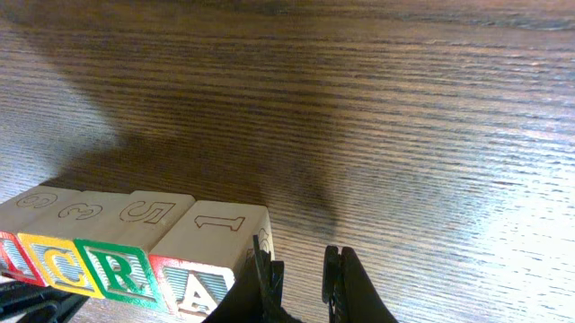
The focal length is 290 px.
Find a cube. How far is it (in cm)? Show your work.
Location: (199, 256)
Opposite edges: (163, 293), (262, 206)
Apparent size = sqrt((262 - 163)^2 + (293 - 206)^2) = 132 px
Real size: about 4.3 cm
Distance from the camera = focal length * real size / apparent size = 290 * 4.3 / 132 = 9.4 cm
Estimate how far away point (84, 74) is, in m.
0.10
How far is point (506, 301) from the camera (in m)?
0.10
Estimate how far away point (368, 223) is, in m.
0.10
